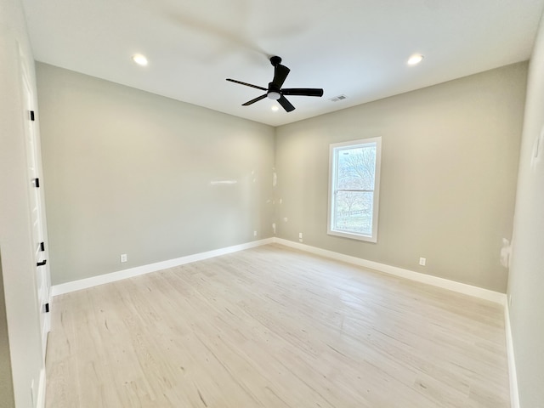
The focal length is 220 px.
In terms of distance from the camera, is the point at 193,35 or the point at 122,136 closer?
the point at 193,35

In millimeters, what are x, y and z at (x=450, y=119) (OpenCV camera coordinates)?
(2415, -1141, 3035)

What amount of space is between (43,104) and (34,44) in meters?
0.68

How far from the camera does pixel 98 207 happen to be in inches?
124

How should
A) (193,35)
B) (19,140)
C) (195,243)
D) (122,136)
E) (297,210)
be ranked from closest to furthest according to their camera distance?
(19,140) → (193,35) → (122,136) → (195,243) → (297,210)

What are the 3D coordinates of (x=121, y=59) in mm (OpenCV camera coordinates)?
(-1745, -1676, 2602)

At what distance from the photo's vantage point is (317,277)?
3.52 m

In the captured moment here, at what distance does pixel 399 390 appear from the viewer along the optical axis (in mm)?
1591

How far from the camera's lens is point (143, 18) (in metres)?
1.98

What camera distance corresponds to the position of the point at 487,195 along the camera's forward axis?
111 inches

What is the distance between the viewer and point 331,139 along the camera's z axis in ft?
14.4

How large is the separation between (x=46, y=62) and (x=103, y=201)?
5.72 feet

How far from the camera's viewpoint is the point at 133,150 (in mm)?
3410

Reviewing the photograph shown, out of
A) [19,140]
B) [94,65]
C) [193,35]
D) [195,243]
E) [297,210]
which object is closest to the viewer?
[19,140]

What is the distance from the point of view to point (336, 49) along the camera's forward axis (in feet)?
7.88

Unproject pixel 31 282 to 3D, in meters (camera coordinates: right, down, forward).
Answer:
(-1.48, 0.48, 1.39)

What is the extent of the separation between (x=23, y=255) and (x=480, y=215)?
172 inches

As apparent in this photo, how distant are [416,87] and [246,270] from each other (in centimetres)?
379

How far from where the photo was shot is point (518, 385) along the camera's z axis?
4.71 ft

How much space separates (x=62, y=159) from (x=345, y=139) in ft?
14.1

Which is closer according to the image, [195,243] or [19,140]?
[19,140]

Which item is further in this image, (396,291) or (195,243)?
(195,243)

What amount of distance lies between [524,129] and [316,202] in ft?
9.91
